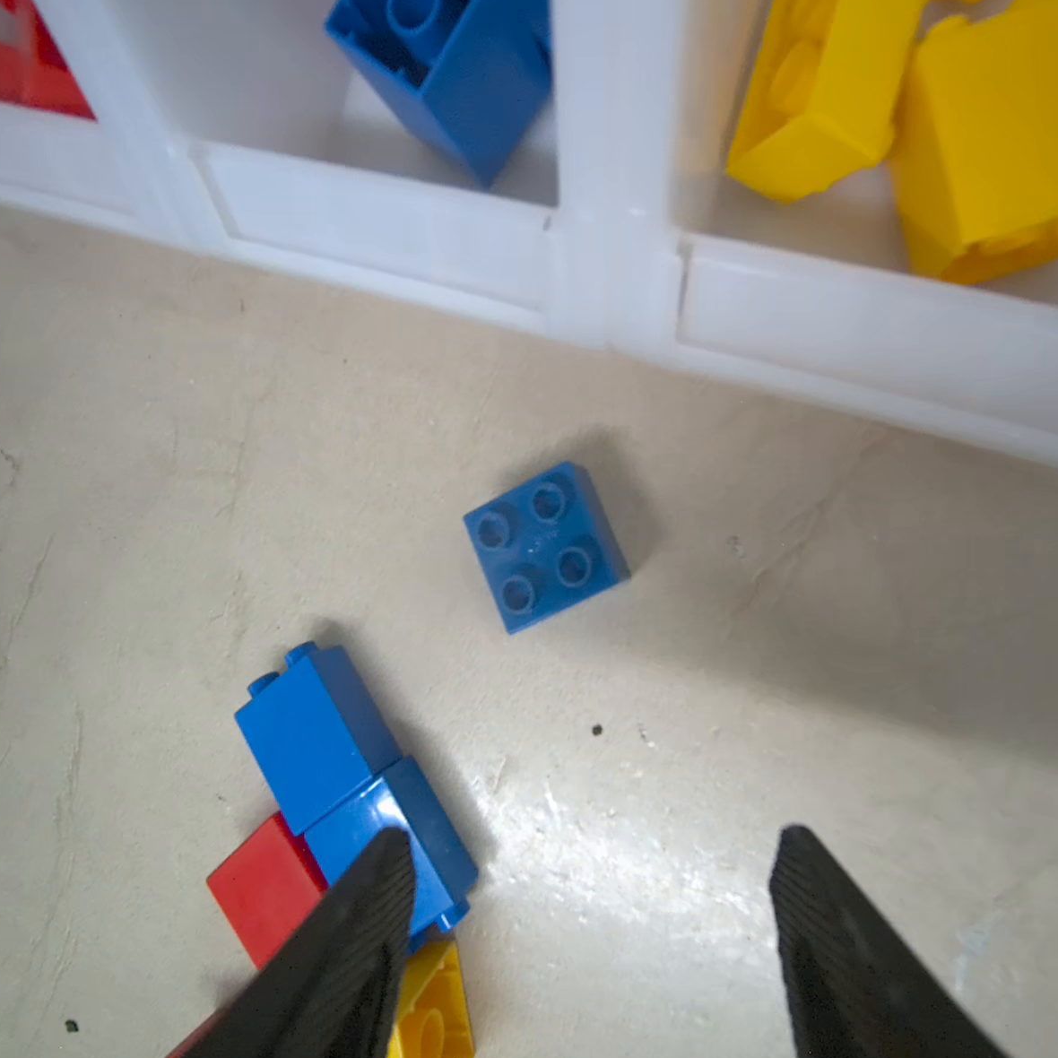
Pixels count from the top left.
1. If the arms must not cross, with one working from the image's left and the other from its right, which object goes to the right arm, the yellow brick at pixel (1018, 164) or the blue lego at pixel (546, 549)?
The yellow brick
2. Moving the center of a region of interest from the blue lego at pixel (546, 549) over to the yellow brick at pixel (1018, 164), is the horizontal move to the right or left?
Right
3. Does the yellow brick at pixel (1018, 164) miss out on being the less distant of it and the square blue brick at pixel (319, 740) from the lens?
No
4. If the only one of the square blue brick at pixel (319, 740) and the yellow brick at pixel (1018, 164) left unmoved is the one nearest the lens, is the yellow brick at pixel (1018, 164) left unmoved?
Yes
